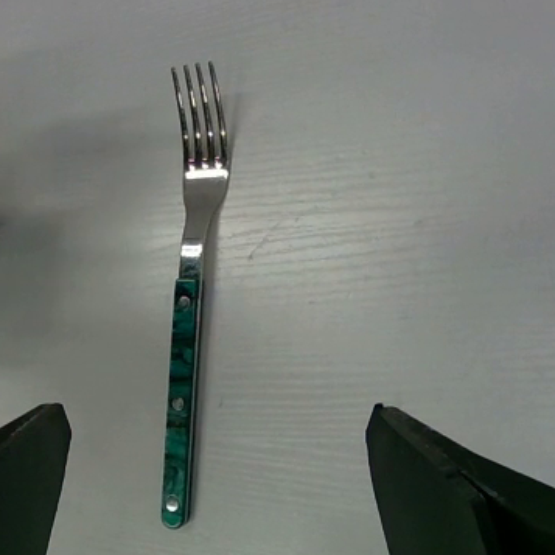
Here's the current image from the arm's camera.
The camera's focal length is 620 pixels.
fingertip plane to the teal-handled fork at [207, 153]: 17.5 centimeters.
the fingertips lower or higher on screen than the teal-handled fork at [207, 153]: Lower.
